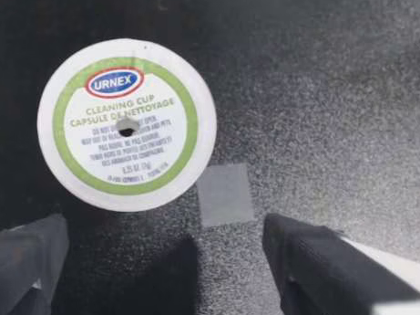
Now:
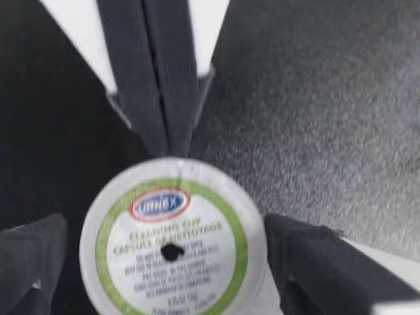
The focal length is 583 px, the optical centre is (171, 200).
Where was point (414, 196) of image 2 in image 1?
[367, 108]
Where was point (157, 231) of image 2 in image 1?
[112, 107]
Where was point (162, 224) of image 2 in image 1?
[117, 100]
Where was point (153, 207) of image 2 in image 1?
[108, 84]
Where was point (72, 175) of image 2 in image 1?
[37, 81]
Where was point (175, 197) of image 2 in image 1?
[129, 75]
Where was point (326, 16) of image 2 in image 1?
out of view
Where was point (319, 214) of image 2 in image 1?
[276, 122]
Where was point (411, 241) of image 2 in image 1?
[364, 150]
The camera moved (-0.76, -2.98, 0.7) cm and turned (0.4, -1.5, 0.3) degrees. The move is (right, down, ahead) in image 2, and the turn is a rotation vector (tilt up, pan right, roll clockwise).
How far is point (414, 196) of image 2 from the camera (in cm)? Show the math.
Same point in image 1: (367, 108)
Lens distortion: small
Corrected for the turn = (367, 108) rotated by (-0.4, 1.5, -0.3) degrees = (383, 110)
Disparity in y = 110 - 196 = -86 px
Pixels from centre = 110 - 200 = -90 px
Depth = (focal length * move down - pixels from centre * move ahead) / disparity = (583 * (-2.98) - (-90) * 0.7) / (-86) = (-1737.34 - (-63)) / (-86) = -1674.34 / (-86) = 19.5 cm
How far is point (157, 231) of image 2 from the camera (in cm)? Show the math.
Same point in image 1: (112, 107)
Lens distortion: small
Corrected for the turn = (112, 107) rotated by (-0.4, 1.5, -0.3) degrees = (127, 112)
Disparity in y = 112 - 231 = -119 px
Pixels from centre = 112 - 200 = -88 px
Depth = (focal length * move down - pixels from centre * move ahead) / disparity = (583 * (-2.98) - (-88) * 0.7) / (-119) = (-1737.34 - (-61.6)) / (-119) = -1675.74 / (-119) = 14.1 cm
